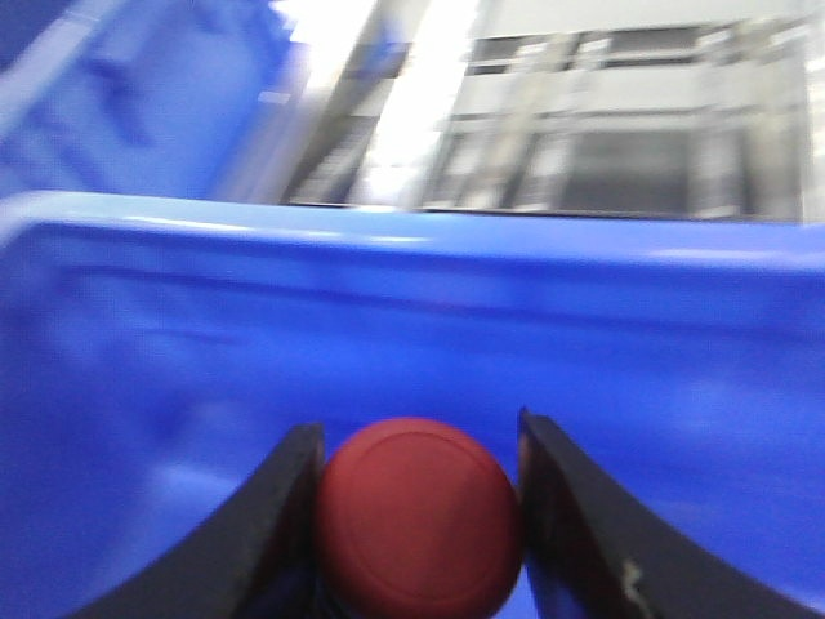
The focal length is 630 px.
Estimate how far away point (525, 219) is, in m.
0.181
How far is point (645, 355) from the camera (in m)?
0.201
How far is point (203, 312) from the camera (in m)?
0.264
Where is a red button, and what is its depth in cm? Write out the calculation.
Pixel: (419, 531)
Edges: (316, 518), (518, 518)
Size in the image = 518 - 316 = 202 px
Real size ≈ 3.4 cm
Depth = focal length · real size / size in the image = 630 · 3.4 / 202 = 10.6 cm
